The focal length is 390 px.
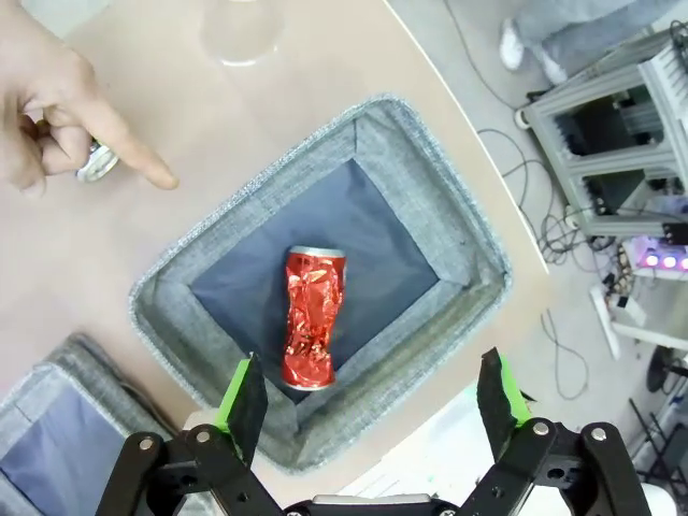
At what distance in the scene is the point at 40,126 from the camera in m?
0.170

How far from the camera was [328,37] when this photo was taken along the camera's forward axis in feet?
1.199

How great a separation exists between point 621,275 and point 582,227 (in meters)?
0.465

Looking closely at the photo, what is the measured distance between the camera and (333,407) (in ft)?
1.208

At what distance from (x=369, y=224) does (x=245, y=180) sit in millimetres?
129

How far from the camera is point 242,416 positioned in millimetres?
113

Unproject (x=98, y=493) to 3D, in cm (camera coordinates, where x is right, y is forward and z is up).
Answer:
(-28.7, 32.6, -26.4)

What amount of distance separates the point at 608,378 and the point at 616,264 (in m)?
0.617

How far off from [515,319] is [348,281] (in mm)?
225

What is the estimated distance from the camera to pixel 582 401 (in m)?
1.651

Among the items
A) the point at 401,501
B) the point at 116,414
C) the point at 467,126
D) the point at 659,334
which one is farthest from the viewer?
the point at 659,334

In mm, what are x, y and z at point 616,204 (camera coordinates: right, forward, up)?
(1128, 1351, 250)

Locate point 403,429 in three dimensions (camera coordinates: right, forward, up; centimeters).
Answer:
(6.5, 42.2, -19.1)

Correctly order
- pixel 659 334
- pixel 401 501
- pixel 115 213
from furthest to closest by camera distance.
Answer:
1. pixel 659 334
2. pixel 115 213
3. pixel 401 501

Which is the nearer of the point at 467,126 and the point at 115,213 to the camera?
the point at 115,213

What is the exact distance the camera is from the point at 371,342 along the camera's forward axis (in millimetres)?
395

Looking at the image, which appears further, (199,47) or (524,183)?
(524,183)

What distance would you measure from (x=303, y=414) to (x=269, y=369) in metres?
0.059

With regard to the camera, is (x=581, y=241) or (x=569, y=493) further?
(x=581, y=241)

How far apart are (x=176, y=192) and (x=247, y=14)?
0.663 feet

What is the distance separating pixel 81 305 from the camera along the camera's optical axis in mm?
320

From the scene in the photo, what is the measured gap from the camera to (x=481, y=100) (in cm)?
141.2

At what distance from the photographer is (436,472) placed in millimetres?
550
